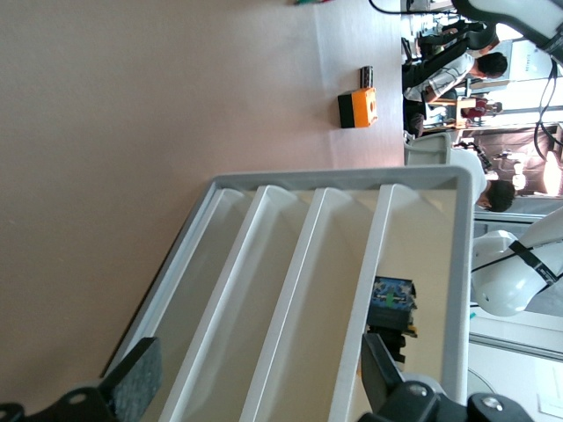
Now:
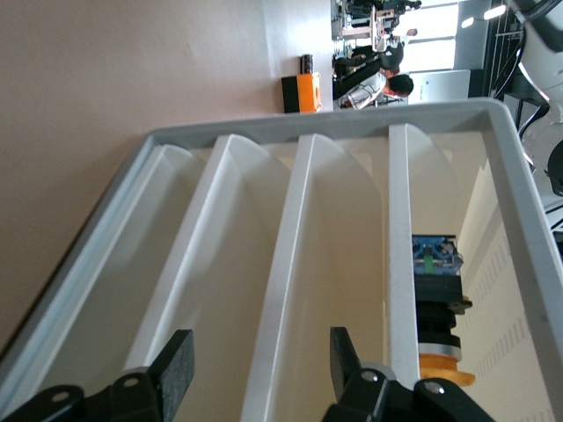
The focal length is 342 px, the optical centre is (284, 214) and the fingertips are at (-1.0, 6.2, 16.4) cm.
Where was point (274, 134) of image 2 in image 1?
[300, 185]
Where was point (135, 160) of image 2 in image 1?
[201, 204]
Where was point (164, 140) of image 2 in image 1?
[223, 184]
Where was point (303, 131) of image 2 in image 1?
[319, 184]
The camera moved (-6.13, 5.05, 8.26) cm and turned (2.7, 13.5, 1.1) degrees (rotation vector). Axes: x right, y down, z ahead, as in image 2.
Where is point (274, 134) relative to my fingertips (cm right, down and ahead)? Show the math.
Match in image 1: (300, 185)
Lens distortion: small
With the camera's turn undone = (300, 185) rotated by (-2.7, -13.5, -1.1) degrees = (218, 201)
Disparity in y = 201 - 134 = 67 px
Pixels from centre = 201 - 214 = -13 px
Depth = (focal length · move down - pixels from centre · move ahead) / disparity = (342 · 5.05 - (-13) · 8.26) / 67 = (1727.1 - (-107.38)) / 67 = 1834.48 / 67 = 27.4 cm
Right of the camera = (x - centre x) · depth / focal length = (274 - 284) · 27.4 / 342 = -0.8 cm
Down from the camera = (y - centre y) · depth / focal length = (134 - 214) · 27.4 / 342 = -6.4 cm
Offset = (right, down, depth) - fingertips = (-0.8, -6.4, 27.4) - (-1.0, 6.2, 16.4) = (0.2, -12.6, 11.0) cm
Would closing now pinch that exact spot? no
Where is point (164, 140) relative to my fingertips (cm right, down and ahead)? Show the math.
Match in image 1: (223, 184)
Lens distortion: small
With the camera's turn undone = (223, 184) rotated by (-2.7, -13.5, -1.1) degrees = (134, 201)
Disparity in y = 201 - 140 = 61 px
Pixels from centre = 201 - 214 = -13 px
Depth = (focal length · move down - pixels from centre · move ahead) / disparity = (342 · 5.05 - (-13) · 8.26) / 61 = (1727.1 - (-107.38)) / 61 = 1834.48 / 61 = 30.1 cm
Right of the camera = (x - centre x) · depth / focal length = (164 - 284) · 30.1 / 342 = -10.6 cm
Down from the camera = (y - centre y) · depth / focal length = (140 - 214) · 30.1 / 342 = -6.5 cm
Offset = (right, down, depth) - fingertips = (-10.6, -6.5, 30.1) - (-1.0, 6.2, 16.4) = (-9.6, -12.7, 13.7) cm
Would closing now pinch that exact spot? no
